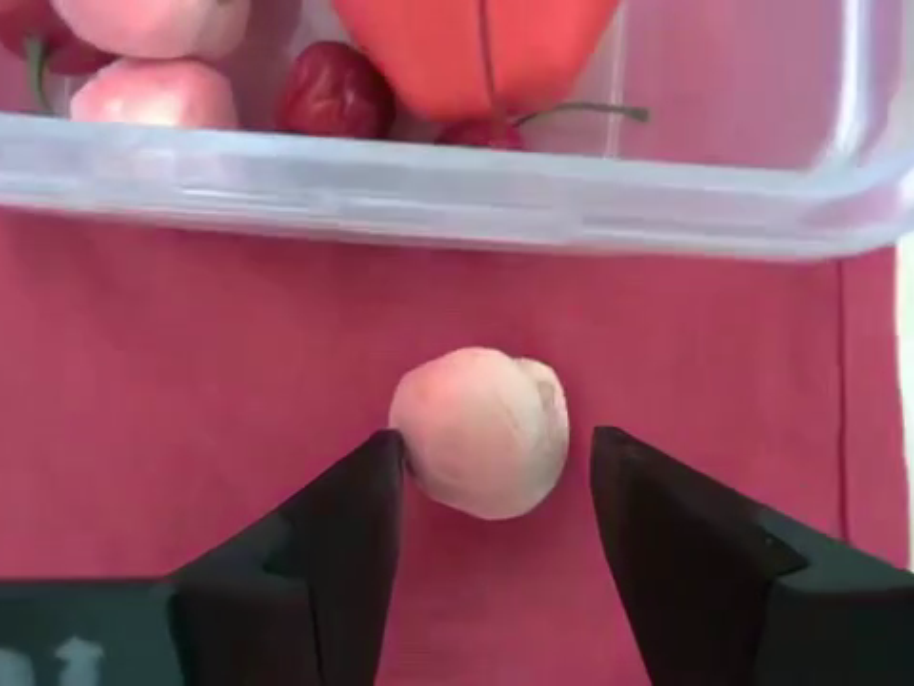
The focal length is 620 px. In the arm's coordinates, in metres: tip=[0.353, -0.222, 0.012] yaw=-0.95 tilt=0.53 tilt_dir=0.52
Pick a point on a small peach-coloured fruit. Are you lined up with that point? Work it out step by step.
Small peach-coloured fruit: at (482, 433)
Going straight down, the gripper lands at: (493, 455)
Error right in the image ~ -0.002 m
Error up in the image ~ 0.004 m
Image right, in the arm's axes = (cos(yaw), sin(yaw)) = (cos(-0.95), sin(-0.95)) = (0.582, -0.813)
Image up, in the arm's axes = (-sin(yaw), cos(yaw)) = (0.813, 0.582)
Move = error right * image right + error up * image up = -0.002 * (0.582, -0.813) + 0.004 * (0.813, 0.582) = (0.002, 0.004) m
Goal = tip + move = (0.353, -0.222) + (0.002, 0.004) = (0.355, -0.218) m
Distance to move = sqrt(0.002**2 + 0.004**2) = 0.004 m
Lined up (within 0.02 m)? 0.004 < 0.02, so yes
